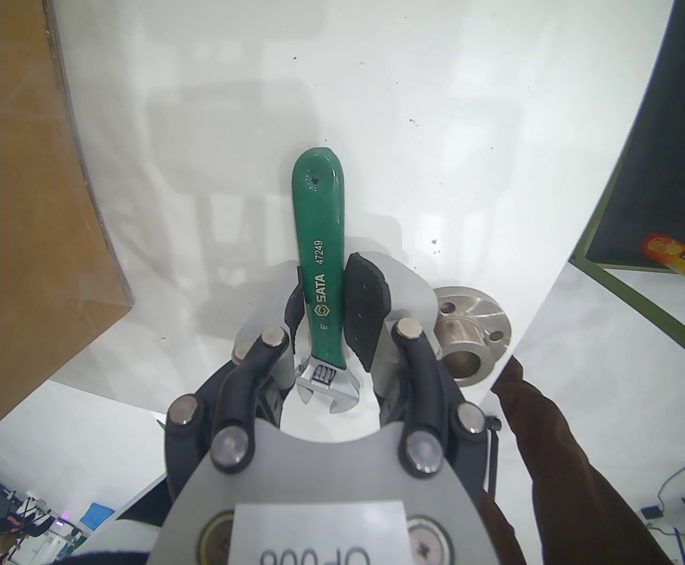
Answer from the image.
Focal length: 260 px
**How far does the spot at pixel <68, 418> sit from the wrench near <318, 235>?**
243.2 centimetres

**Depth of the wrench near <318, 235> from the viewer?**
10.7 centimetres

**Distance of the spot at pixel <332, 157> from the lens?**
9.6 centimetres

**Q: distance between the spot at pixel <451, 450> and the spot at pixel <383, 135>?**
10.2 centimetres

**Tell me the distance between the camera and the spot at pixel <68, 418>.**
153.4 centimetres

**Looking at this photo, is the spot at pixel <283, 175> or the spot at pixel <475, 446> farther from where the picture was taken?**
the spot at pixel <283, 175>

**hey which is further back, the spot at pixel <383, 135> or the spot at pixel <451, 450>**
the spot at pixel <383, 135>

**How far does the spot at pixel <475, 446> sit from the spot at pixel <340, 162>?**
10.1 centimetres

